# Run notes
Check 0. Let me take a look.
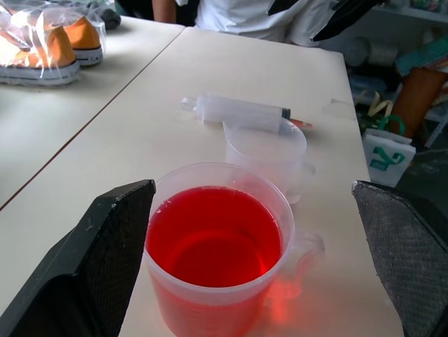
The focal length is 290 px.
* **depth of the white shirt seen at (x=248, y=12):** 91.8 cm
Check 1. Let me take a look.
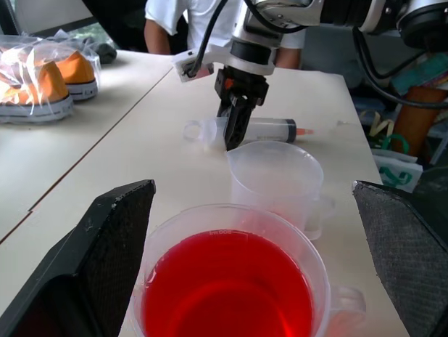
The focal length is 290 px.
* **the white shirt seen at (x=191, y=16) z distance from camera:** 92.5 cm
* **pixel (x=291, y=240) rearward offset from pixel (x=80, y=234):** 9.5 cm
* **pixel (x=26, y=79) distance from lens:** 39.5 cm
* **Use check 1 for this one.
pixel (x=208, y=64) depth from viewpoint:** 33.6 cm
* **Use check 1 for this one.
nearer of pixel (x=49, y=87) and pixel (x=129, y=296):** pixel (x=129, y=296)
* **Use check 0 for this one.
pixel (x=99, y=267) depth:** 6.3 cm
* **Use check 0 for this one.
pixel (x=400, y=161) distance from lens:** 127.6 cm
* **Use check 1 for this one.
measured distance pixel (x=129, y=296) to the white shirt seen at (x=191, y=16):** 100.2 cm
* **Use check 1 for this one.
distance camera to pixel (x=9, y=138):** 37.7 cm
